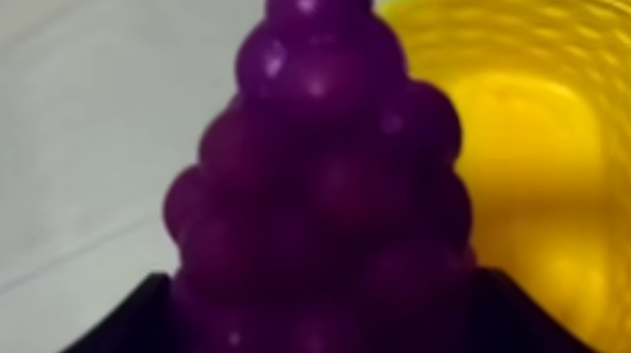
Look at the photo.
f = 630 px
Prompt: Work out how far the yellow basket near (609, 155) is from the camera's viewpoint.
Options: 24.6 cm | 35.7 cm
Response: 35.7 cm

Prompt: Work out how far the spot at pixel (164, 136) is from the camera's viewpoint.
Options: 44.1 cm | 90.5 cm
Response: 44.1 cm

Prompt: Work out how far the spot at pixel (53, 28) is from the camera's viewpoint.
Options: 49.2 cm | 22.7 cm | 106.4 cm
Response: 49.2 cm

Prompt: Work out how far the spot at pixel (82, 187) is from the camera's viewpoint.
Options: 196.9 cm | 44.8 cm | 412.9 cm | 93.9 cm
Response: 44.8 cm

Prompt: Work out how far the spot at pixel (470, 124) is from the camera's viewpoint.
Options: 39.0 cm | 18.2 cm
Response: 39.0 cm

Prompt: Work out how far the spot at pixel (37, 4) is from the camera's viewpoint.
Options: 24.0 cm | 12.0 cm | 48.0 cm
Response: 48.0 cm

